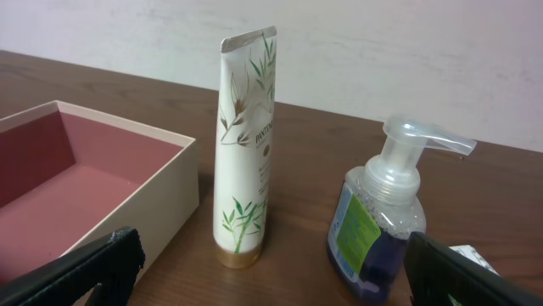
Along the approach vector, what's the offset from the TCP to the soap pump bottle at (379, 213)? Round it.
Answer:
10 centimeters
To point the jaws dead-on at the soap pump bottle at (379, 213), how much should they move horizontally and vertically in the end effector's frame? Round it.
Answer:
8 centimeters right; 6 centimeters down
